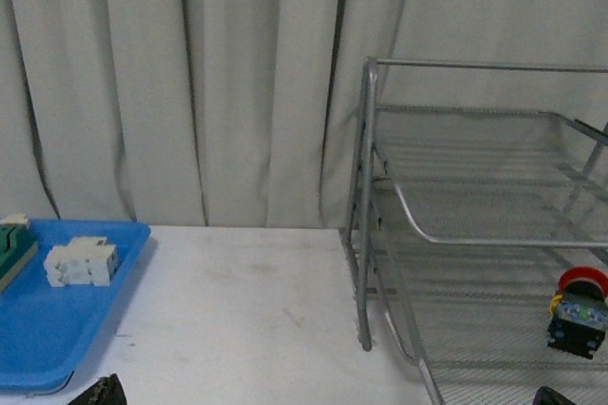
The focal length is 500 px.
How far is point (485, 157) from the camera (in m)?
0.671
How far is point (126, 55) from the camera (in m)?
0.597
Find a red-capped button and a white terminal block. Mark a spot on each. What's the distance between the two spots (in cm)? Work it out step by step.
Red-capped button: pixel (579, 308), depth: about 37.7 cm
White terminal block: pixel (82, 263), depth: about 60.6 cm
Offset in the image plane: about 46.4 cm
Depth offset = 60.6 - 37.7 = 22.9 cm
Total distance = sqrt(offset in the image plane^2 + depth offset^2) = sqrt(46.4^2 + 22.9^2) = 51.7 cm
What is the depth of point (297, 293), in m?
0.607
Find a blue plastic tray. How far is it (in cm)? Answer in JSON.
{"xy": [11, 326], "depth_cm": 54.3}
